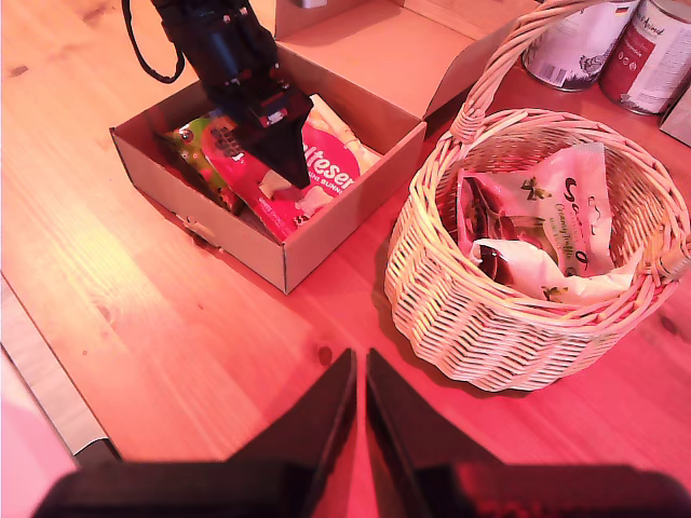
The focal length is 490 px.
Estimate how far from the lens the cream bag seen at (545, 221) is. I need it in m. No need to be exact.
0.40 meters
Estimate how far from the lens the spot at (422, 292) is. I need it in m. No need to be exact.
0.32 meters
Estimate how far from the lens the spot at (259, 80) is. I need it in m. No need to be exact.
0.35 meters
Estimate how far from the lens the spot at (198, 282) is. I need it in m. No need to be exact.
0.41 meters
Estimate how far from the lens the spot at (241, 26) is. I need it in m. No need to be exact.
0.34 meters
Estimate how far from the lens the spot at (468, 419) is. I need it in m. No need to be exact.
0.36 meters
